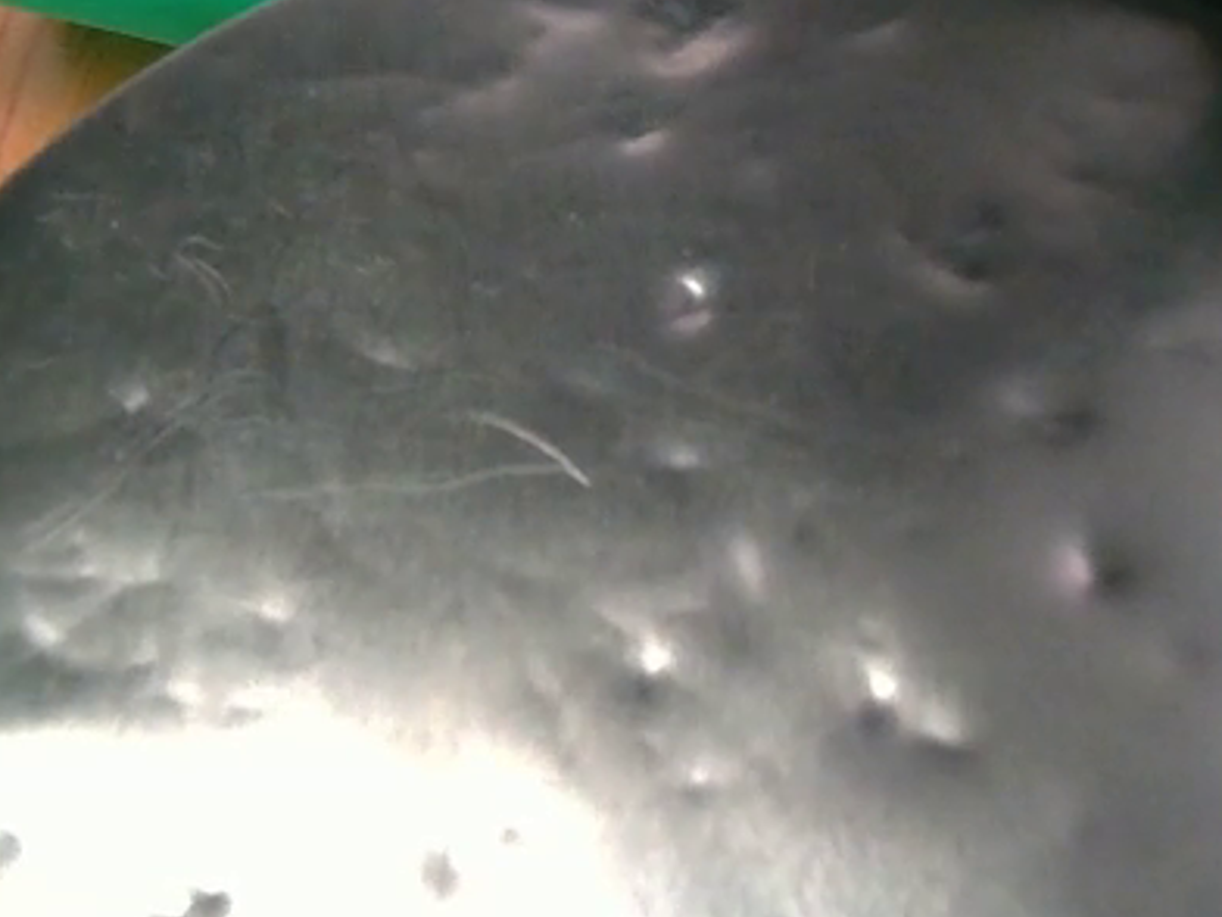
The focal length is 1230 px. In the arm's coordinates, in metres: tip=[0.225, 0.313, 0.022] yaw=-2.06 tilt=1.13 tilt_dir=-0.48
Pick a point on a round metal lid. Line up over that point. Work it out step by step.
Round metal lid: pixel (699, 506)
Where the gripper would land: (710, 799)
Offset right in the image ~ 0.001 m
Offset up in the image ~ -0.006 m (as if seen from straight overhead; perspective puts the point's pixel above the landing spot)
Image right, in the arm's axes = (cos(yaw), sin(yaw)) = (cos(-2.06), sin(-2.06)) = (-0.470, -0.883)
Image up, in the arm's axes = (-sin(yaw), cos(yaw)) = (0.883, -0.470)
Move = offset right * image right + offset up * image up = 0.001 * (-0.470, -0.883) + (-0.006) * (0.883, -0.470) = (-0.006, 0.002) m
Target = tip + move = (0.225, 0.313) + (-0.006, 0.002) = (0.219, 0.315) m
Length of the move = sqrt((-0.006)**2 + 0.002**2) = 0.006 m
Lined up already (within 0.02 m)? 0.006 < 0.02, so yes
